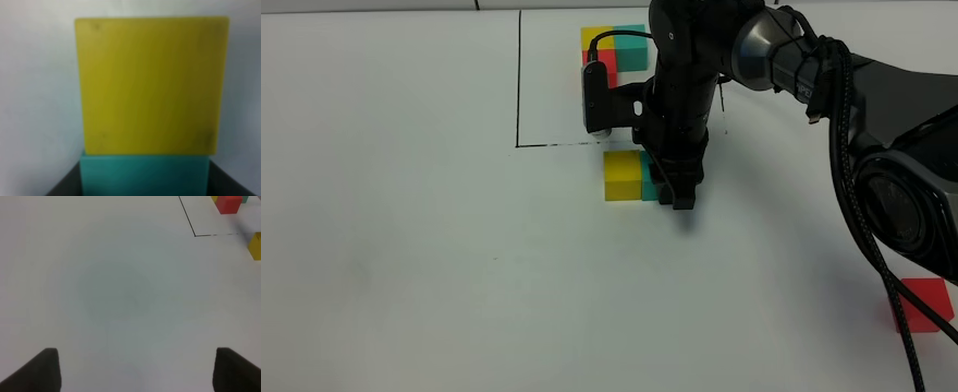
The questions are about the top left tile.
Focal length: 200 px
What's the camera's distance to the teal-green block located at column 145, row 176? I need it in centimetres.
approx. 8.0 cm
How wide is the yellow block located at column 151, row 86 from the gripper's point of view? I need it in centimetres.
approx. 5.0 cm
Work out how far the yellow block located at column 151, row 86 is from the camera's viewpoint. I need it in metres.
approx. 0.073 m
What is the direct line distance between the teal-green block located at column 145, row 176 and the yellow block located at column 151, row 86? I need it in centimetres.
approx. 3.6 cm
